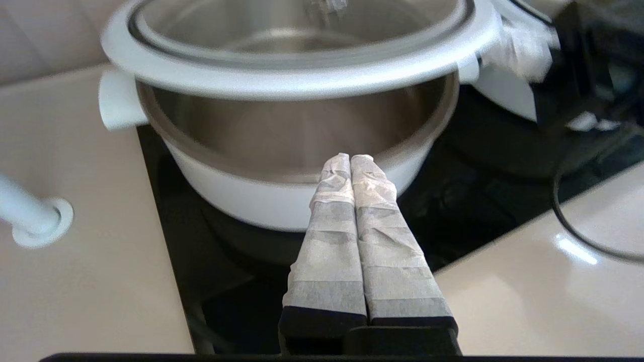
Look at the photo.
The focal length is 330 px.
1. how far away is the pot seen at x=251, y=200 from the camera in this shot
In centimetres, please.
29.6
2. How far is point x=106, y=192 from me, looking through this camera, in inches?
14.4
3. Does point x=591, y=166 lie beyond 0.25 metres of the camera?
Yes.
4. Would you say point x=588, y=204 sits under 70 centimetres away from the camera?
Yes.
